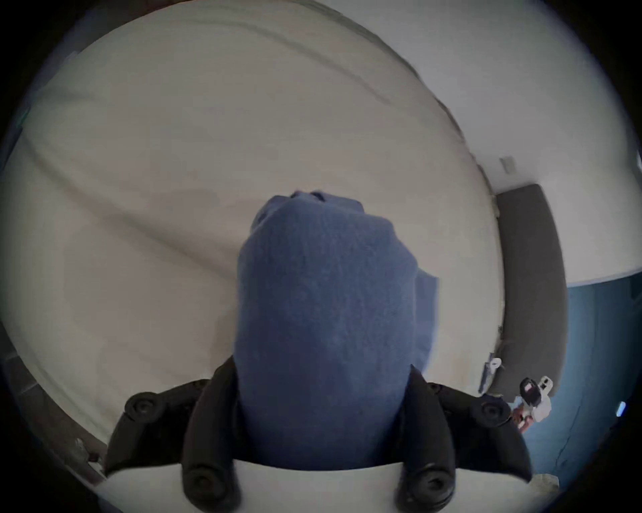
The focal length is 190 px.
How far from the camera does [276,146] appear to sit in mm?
159

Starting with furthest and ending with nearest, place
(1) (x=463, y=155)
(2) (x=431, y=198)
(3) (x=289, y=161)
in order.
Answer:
(1) (x=463, y=155)
(2) (x=431, y=198)
(3) (x=289, y=161)

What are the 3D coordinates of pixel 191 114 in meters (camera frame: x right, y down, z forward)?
(-0.128, -0.141, 0.122)

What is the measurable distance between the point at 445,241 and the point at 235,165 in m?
0.346

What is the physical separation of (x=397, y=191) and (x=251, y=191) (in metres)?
0.192

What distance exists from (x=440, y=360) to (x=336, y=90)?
0.475m

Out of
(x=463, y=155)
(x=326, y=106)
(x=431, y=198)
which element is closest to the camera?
(x=326, y=106)

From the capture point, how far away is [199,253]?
12.1cm

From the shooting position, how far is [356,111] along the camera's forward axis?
0.755ft

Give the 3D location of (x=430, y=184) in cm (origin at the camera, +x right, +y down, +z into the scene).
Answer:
(21.0, -14.1, 30.9)

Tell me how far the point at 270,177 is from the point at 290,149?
0.132ft

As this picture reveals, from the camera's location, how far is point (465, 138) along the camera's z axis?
0.851 metres

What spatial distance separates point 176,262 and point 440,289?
13.42 inches

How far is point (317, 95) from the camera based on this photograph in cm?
19.7

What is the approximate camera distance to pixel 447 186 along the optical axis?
367 mm

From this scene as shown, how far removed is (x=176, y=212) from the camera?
0.114m

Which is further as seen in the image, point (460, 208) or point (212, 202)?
point (460, 208)

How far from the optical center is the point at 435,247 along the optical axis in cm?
27.7

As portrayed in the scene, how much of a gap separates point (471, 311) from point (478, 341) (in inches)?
6.39

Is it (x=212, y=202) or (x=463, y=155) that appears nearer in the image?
(x=212, y=202)

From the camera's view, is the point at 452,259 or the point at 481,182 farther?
the point at 481,182

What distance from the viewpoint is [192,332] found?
0.359 feet

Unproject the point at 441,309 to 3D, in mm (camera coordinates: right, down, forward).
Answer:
(197, 86, 265)
